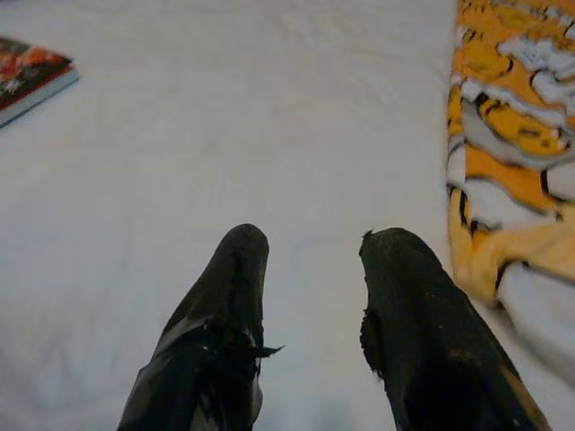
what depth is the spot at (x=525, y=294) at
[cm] about 25.4 centimeters
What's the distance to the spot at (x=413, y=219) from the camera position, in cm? about 32.6 centimeters
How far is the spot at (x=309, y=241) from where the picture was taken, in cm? about 29.7 centimeters
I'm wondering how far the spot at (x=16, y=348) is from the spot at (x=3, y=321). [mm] about 21 millimeters
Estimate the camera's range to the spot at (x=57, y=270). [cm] about 25.6 centimeters
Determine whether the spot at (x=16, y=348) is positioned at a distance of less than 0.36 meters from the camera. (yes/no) yes
